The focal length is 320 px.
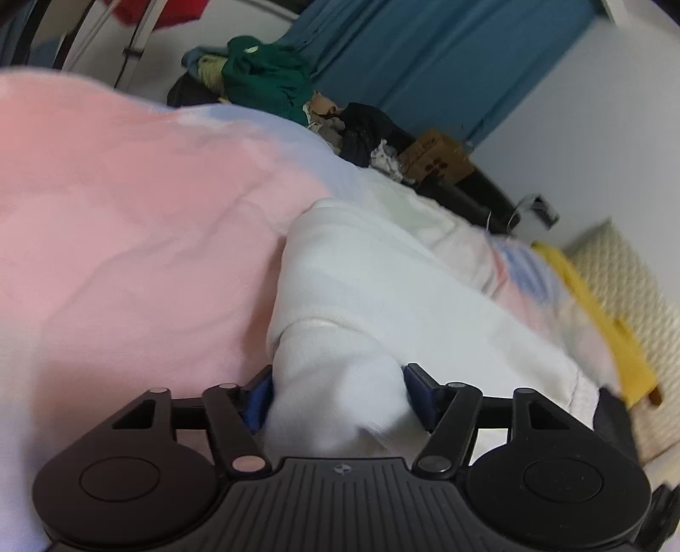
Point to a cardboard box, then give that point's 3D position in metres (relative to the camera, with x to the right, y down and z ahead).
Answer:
(437,161), at (0.543, -0.789, 1.708)

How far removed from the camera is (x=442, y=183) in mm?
1173

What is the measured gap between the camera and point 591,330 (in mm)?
770

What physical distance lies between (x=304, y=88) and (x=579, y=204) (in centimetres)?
151.8

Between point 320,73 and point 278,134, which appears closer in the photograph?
point 278,134

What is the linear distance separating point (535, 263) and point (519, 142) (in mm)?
1250

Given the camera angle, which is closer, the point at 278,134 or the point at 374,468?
the point at 374,468

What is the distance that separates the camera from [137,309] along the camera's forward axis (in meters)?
0.171

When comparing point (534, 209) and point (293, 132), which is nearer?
point (293, 132)

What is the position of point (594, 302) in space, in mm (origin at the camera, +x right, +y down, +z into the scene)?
(1035, 29, 1032)

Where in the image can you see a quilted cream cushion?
(628, 289)

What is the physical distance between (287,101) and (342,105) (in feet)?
2.107

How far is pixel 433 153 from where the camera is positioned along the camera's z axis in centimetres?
166.2

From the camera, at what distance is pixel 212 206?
0.267 m

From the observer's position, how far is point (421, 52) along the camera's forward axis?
4.473 ft

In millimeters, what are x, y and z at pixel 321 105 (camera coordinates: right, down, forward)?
(-120, -937, 1376)

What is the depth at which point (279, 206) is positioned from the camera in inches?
12.18

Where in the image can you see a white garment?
[382, 289]

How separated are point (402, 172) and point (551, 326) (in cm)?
129.9

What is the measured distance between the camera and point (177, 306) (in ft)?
0.630

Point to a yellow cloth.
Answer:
(595, 314)
